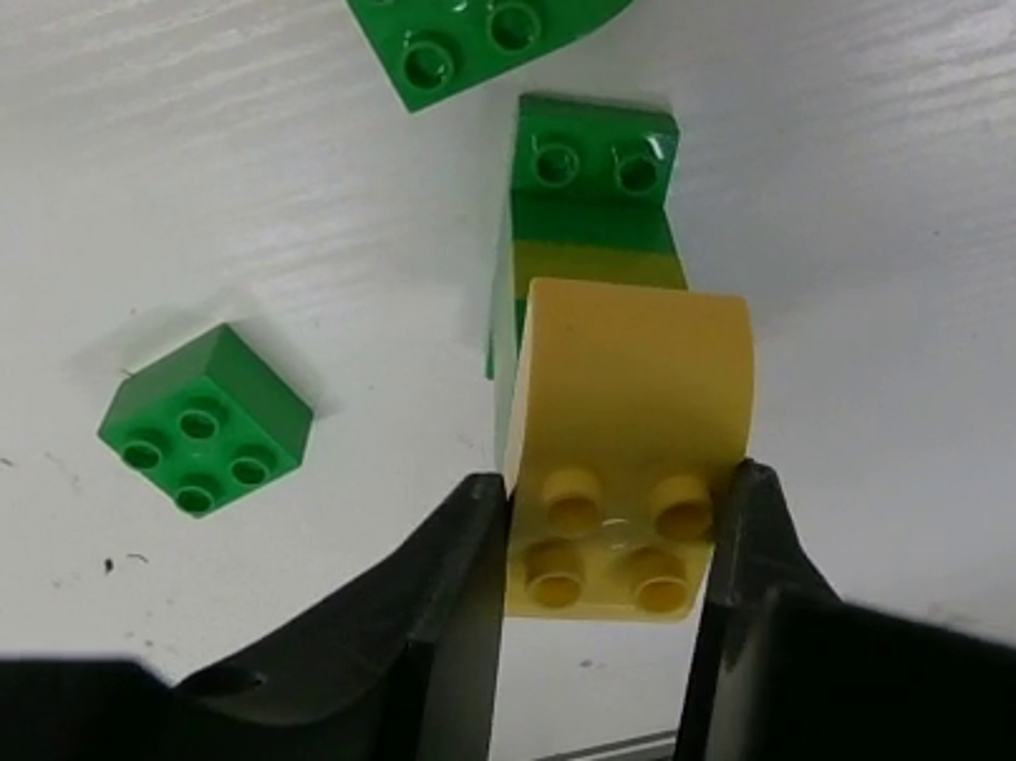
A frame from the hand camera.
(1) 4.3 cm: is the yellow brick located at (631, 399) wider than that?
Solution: Nope.
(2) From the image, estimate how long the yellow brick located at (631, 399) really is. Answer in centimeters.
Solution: 5.1 cm.
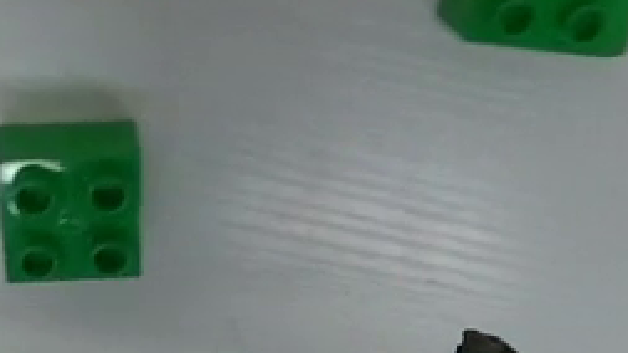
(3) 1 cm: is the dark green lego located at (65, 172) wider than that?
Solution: Yep.
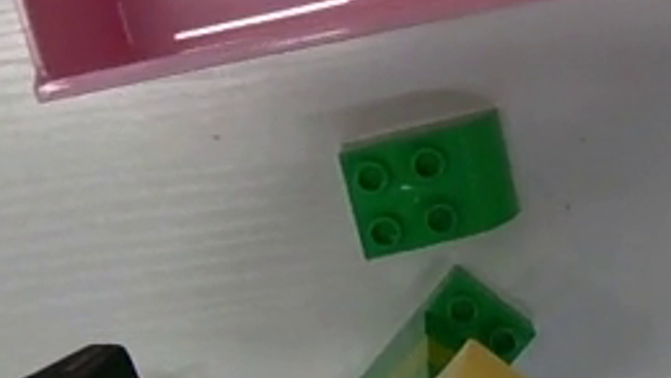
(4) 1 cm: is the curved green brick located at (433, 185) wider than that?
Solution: Yep.
